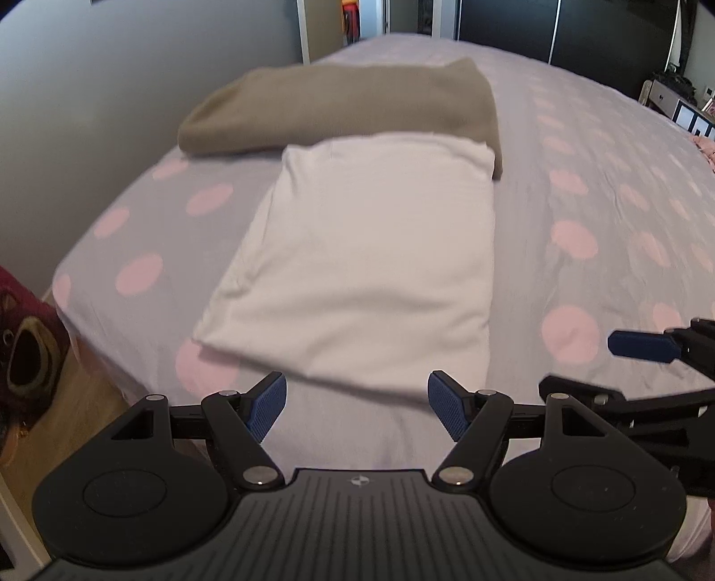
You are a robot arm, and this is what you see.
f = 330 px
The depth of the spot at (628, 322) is 11 inches.
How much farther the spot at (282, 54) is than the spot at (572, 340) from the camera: 48 inches.
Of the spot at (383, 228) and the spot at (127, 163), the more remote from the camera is the spot at (127, 163).
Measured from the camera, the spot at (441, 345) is 10 inches away.
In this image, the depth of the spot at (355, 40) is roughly 109 inches.
